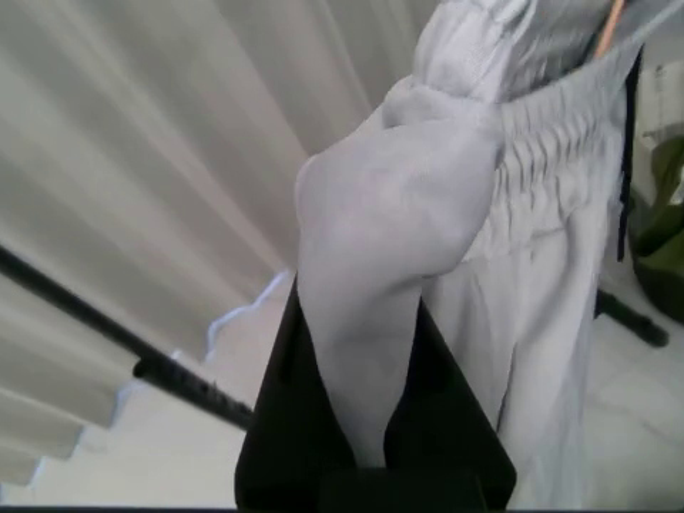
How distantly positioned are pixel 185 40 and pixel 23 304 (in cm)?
75.8

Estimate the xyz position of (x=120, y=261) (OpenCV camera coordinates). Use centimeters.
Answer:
(-59.0, 1.4, 118.8)

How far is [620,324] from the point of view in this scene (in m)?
1.108

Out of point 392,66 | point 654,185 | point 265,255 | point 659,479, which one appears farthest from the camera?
point 265,255

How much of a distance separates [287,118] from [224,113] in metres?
0.164

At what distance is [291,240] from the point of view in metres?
1.416

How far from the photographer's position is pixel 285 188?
51.91 inches

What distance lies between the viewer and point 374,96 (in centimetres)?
125.9

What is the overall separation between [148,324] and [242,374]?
0.315m

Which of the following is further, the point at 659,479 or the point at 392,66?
the point at 392,66

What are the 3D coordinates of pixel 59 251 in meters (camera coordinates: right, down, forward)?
(-0.675, -0.012, 1.051)

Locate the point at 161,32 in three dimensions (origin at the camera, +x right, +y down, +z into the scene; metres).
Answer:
(-0.373, -0.466, 0.929)

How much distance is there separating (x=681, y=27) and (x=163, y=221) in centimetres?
172.0

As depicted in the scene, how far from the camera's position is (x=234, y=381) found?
137.6 cm

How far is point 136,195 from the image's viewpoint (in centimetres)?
111.0

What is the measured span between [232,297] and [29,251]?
61.8cm

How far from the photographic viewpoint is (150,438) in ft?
4.459

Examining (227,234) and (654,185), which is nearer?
(654,185)

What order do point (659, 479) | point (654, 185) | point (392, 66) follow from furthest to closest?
point (392, 66)
point (659, 479)
point (654, 185)

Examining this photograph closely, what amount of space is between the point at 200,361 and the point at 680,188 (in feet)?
4.185

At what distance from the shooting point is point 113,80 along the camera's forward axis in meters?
0.931

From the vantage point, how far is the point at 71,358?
4.235ft
